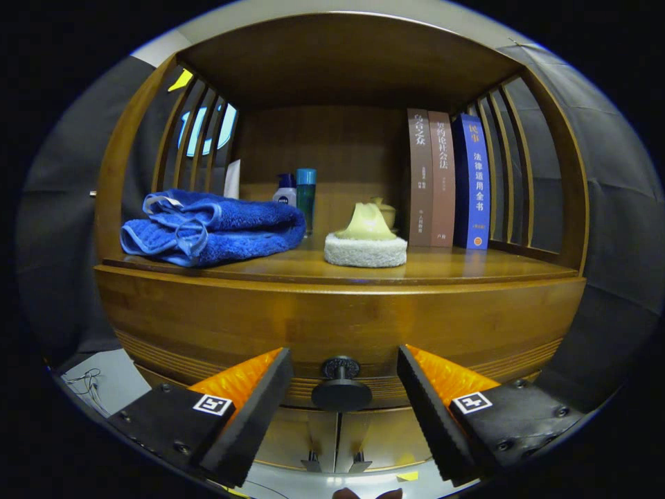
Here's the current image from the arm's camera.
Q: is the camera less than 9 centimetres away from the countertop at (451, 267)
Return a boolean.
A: False
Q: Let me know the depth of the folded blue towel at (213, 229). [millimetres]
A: Around 173 millimetres.
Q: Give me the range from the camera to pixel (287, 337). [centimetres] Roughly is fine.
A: It's 13 centimetres away.
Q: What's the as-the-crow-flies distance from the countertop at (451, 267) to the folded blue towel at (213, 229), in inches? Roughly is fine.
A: Approximately 8 inches.
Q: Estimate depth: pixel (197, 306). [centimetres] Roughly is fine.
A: Pixel (197, 306) sits about 13 centimetres away.
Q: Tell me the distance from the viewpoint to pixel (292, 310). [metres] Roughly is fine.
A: About 0.13 metres from the camera.
